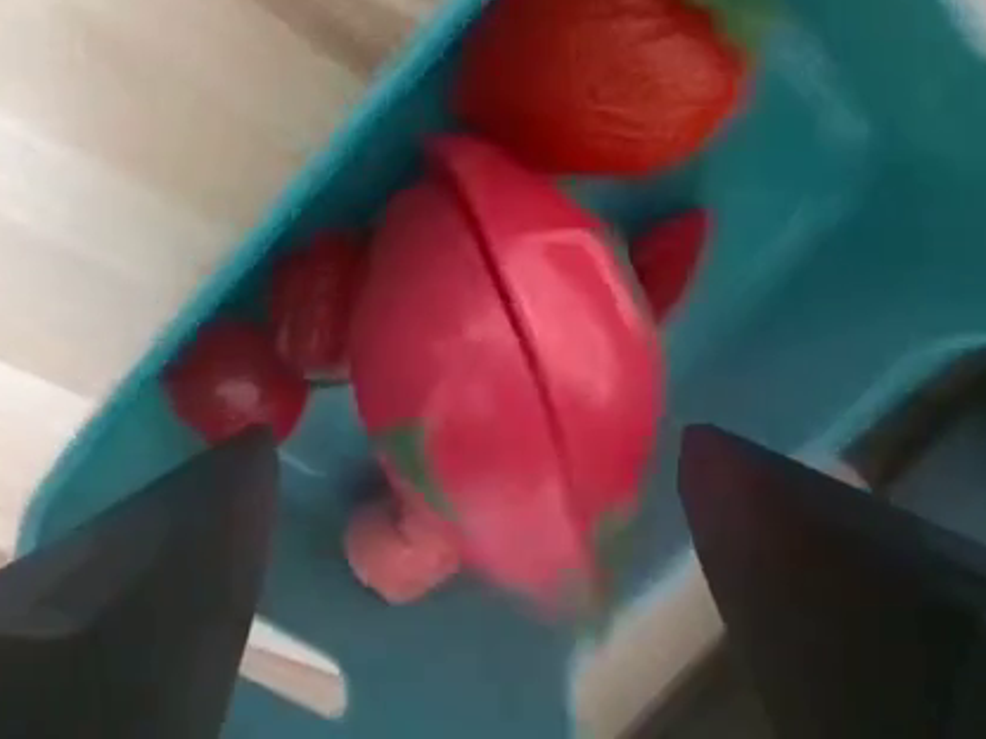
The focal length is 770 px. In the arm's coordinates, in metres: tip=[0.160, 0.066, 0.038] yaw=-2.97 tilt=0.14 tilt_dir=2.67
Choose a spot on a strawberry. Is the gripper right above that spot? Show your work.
Strawberry: pixel (600, 84)
Spot straight below the gripper: (491, 445)
Error right in the picture ≈ 0.016 m
Error up in the picture ≈ 0.047 m
Picture right, in the arm's axes = (cos(yaw), sin(yaw)) = (cos(-2.97), sin(-2.97)) = (-0.985, -0.171)
Picture up, in the arm's axes = (-sin(yaw), cos(yaw)) = (0.171, -0.985)
Move = error right × picture right + error up × picture up = 0.016 × (-0.985, -0.171) + 0.047 × (0.171, -0.985) = (-0.008, -0.049) m
Goal = tip + move = (0.160, 0.066) + (-0.008, -0.049) = (0.152, 0.017) m
Length of the move = √((-0.008)² + (-0.049)²) = 0.050 m
Lined up (within 0.02 m)? 0.050 ≥ 0.02, so no
